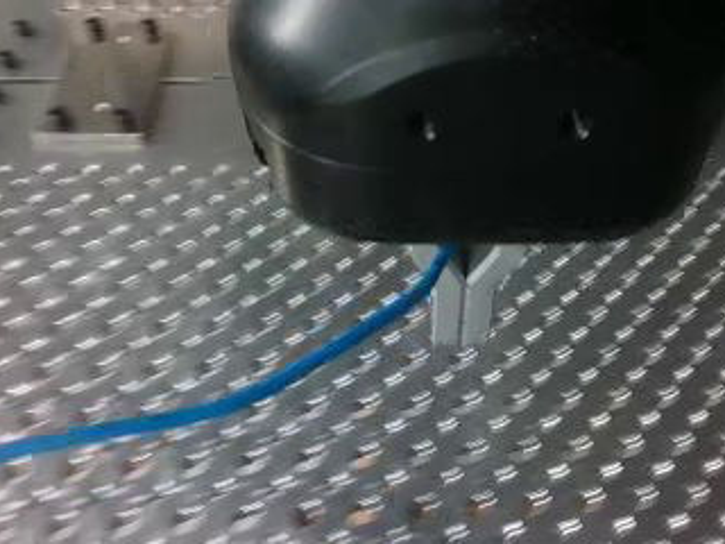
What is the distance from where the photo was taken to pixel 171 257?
308 millimetres

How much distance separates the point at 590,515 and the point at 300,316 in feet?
0.448

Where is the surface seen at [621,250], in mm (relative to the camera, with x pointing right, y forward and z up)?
(122, 317, 10)

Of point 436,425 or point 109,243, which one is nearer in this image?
point 436,425

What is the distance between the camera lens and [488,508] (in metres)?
0.238

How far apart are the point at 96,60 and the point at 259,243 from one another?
160mm

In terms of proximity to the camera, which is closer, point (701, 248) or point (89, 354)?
point (89, 354)

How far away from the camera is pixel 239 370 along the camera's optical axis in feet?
0.893

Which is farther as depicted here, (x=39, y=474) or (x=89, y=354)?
(x=89, y=354)

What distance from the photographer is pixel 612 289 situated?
30.2 centimetres

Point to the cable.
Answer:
[295,368]

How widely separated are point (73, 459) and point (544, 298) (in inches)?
7.71

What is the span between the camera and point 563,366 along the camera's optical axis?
10.87 inches

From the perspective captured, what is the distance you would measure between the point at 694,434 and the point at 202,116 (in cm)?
27.9

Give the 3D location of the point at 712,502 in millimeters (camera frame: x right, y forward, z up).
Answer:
(127, 240, -83)

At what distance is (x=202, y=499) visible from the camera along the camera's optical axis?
9.42 inches

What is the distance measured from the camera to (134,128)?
355mm

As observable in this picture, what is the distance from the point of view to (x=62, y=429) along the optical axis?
25.5 cm
